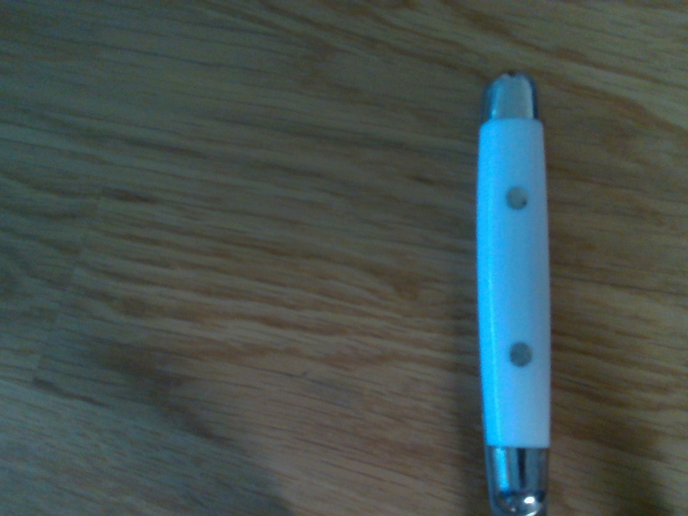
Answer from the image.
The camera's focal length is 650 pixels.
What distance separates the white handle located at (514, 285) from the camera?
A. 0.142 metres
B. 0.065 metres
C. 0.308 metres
A.

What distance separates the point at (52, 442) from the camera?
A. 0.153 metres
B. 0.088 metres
A.

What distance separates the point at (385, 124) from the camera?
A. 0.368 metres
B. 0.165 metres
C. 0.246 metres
B.

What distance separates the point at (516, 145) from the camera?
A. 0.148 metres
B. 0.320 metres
A.

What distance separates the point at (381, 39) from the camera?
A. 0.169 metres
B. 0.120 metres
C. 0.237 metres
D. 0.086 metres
A.

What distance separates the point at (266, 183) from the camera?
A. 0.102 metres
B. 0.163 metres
B.

